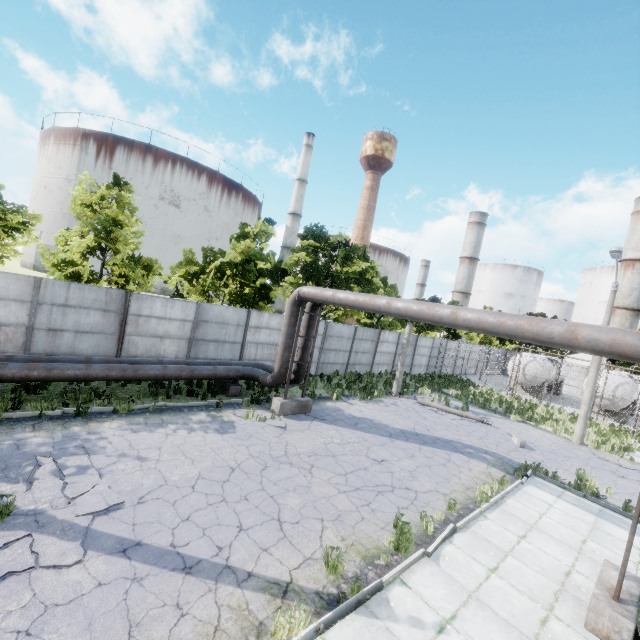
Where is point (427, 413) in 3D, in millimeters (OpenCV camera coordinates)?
(5947, 5173, 17703)

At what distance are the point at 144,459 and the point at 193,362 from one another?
19.7 ft

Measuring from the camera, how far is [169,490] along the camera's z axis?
7.18 meters

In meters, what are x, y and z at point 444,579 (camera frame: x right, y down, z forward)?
(2.39, 4.98, 6.14)

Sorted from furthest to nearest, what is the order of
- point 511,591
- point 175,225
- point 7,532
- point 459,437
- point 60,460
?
point 175,225
point 459,437
point 60,460
point 511,591
point 7,532

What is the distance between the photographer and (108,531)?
18.9 ft

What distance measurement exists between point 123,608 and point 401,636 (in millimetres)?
4111

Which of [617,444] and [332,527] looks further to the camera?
[617,444]

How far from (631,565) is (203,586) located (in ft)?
32.6

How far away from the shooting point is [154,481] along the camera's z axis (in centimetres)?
738

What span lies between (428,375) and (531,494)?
17571 millimetres

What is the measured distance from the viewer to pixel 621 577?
18.5ft

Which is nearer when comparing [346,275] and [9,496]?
[9,496]

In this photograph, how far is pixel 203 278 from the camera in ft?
61.6

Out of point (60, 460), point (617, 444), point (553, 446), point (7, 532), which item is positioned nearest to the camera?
point (7, 532)

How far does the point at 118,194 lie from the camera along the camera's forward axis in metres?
14.3

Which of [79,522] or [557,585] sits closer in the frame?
[79,522]

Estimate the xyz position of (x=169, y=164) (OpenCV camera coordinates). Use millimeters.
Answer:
(-32452, -33530, 69000)

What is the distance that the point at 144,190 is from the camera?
67562 millimetres

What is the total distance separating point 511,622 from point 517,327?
212 inches

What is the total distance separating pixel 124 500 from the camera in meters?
6.60

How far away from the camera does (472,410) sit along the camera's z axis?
20.5 metres

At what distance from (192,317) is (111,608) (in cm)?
1198
